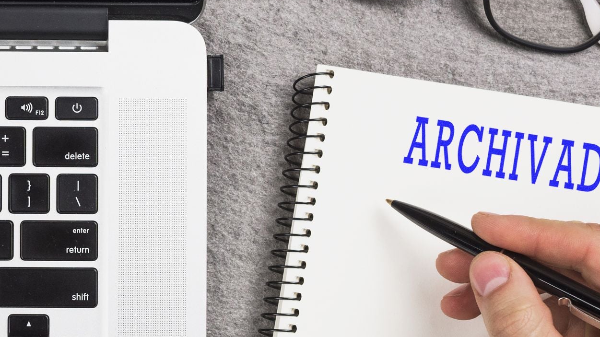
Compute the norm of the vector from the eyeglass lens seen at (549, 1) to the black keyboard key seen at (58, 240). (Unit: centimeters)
23.5 centimetres
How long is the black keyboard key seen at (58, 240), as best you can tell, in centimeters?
2.7 centimetres
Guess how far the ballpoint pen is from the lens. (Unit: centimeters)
37.5 centimetres
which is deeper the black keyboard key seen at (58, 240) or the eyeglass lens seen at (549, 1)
The eyeglass lens
